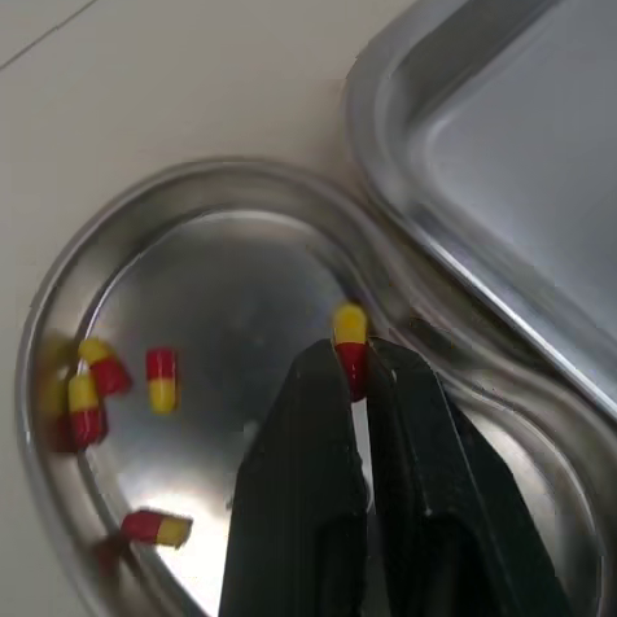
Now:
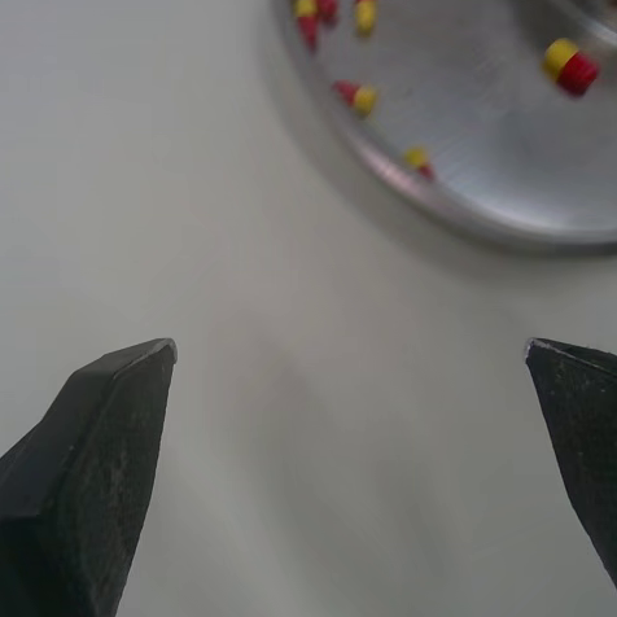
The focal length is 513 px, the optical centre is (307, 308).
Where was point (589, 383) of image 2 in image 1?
on the gripper
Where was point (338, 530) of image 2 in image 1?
out of view
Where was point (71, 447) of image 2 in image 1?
on the gripper
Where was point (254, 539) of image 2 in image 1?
out of view
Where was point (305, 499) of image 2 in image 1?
out of view
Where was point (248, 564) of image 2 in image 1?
out of view
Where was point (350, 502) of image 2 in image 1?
out of view
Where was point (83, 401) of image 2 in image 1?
on the gripper
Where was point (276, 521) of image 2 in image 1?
out of view
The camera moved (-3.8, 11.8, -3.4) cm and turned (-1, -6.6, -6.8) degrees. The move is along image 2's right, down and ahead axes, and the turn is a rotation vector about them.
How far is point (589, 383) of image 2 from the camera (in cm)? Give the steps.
In image 1: it moves with the camera, so can't triangulate
Estimated depth ~ 8.1 cm
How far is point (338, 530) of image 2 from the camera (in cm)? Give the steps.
In image 1: out of view, so can't triangulate
Estimated depth ~ 14.8 cm
